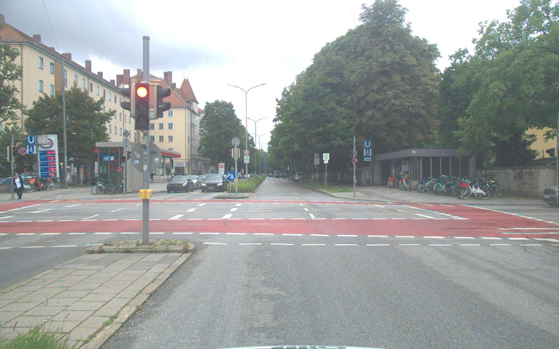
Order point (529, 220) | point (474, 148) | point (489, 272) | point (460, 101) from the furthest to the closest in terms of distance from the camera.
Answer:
point (460, 101) > point (474, 148) > point (529, 220) > point (489, 272)

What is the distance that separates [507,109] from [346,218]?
65.3 ft

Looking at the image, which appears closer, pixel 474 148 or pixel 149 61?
pixel 149 61

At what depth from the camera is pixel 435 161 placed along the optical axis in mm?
42806

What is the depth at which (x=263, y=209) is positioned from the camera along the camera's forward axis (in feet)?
63.7

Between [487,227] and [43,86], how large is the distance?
200 ft

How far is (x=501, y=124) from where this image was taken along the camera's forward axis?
29.5 metres

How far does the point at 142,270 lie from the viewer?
706 centimetres

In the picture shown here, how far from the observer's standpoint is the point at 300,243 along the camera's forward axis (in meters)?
10.2

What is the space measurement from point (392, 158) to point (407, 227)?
1200 inches

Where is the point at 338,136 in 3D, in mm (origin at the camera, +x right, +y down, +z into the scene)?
(6110, -3777, 52422)

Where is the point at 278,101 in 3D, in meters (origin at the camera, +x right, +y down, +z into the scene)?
(-0.89, -10.35, 73.11)

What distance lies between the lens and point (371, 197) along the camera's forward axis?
29.9m

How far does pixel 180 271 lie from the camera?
723cm

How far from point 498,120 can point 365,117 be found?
56.5ft

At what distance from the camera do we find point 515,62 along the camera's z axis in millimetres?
25375

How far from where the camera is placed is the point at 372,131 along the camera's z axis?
47.7 meters

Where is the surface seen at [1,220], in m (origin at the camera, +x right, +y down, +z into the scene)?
(-9.75, 1.59, 16.22)

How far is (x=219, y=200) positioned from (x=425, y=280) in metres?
19.3

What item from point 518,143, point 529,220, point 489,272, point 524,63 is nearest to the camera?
point 489,272

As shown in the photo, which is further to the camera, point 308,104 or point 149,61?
point 308,104

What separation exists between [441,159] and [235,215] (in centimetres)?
2271

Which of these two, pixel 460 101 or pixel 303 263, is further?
pixel 460 101
